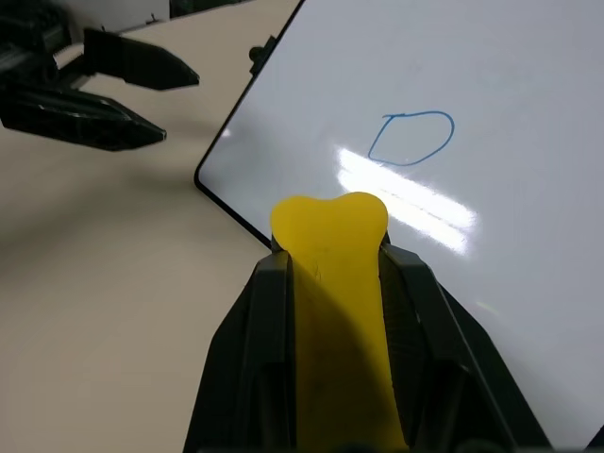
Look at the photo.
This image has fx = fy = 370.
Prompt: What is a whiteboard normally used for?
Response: Writing and drawing with markers

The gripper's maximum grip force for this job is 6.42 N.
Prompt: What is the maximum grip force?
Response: 6.42 N

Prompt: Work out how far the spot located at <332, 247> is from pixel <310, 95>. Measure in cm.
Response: Approximately 18.2cm

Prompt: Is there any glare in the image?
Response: Yes, a bright light reflection shows on the white board.

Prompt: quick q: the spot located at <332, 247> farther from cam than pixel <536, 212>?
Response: No

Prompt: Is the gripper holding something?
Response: Yes, the gripper is holding a yellow object.

